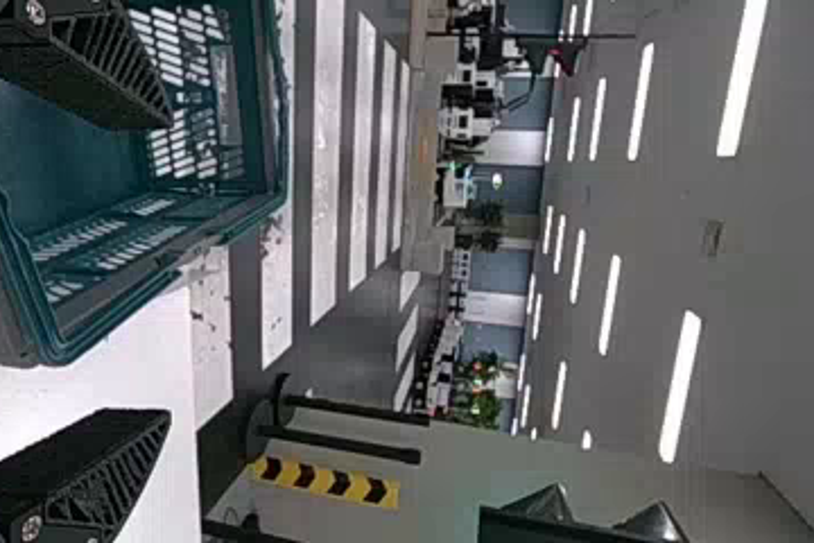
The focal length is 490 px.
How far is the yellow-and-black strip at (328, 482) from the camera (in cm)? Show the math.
True size ≈ 77.7 cm
Edge pixels: (254, 466), (397, 497)
Apparent size = √((397 − 254)² + (497 − 466)²) = 146 px
Distance = focal length × true size / apparent size = 490 × 77.7 / 146 = 260.8 cm
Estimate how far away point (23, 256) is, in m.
0.216
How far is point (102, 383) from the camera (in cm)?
48.1
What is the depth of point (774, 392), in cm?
263.5
